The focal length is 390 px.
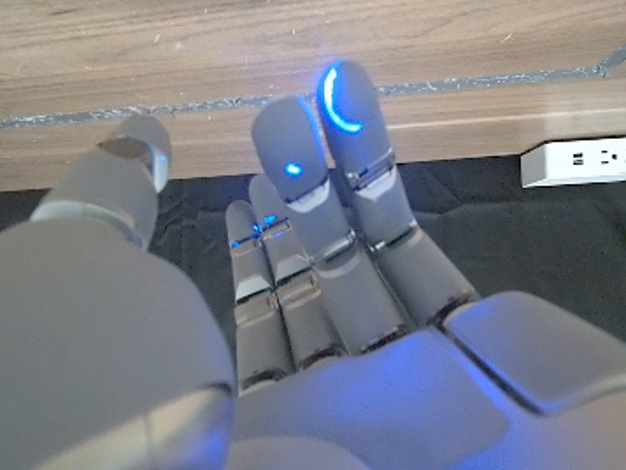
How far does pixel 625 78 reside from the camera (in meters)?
0.344

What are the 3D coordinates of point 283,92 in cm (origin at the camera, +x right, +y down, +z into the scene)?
(-2.4, -10.4, 32.6)

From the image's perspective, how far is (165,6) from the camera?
21.6cm

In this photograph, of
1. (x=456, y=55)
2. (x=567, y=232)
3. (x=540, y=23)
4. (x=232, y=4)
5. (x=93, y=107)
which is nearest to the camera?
(x=232, y=4)

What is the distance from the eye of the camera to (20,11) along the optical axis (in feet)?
0.698

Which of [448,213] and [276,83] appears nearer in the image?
[276,83]

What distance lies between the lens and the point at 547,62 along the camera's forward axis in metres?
0.306

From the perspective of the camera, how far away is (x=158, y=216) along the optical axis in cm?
61.2

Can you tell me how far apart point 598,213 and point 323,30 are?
0.522 m

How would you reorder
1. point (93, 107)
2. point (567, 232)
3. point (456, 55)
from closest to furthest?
1. point (456, 55)
2. point (93, 107)
3. point (567, 232)

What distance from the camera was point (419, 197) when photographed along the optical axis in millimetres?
592

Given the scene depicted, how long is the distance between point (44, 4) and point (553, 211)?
2.020ft

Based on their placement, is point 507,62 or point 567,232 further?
point 567,232

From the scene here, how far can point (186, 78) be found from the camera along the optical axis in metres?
0.295

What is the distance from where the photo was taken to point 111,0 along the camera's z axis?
209 mm

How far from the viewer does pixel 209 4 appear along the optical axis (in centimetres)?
21.7

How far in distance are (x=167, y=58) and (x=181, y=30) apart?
0.034 metres

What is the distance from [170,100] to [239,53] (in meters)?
0.094

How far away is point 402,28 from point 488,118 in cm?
21.3

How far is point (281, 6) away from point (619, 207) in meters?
0.571

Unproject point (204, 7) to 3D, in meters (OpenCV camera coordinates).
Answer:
(-0.058, -0.111, 0.220)

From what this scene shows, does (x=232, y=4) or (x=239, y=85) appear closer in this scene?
(x=232, y=4)

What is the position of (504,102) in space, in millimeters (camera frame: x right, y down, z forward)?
(179, -113, 379)
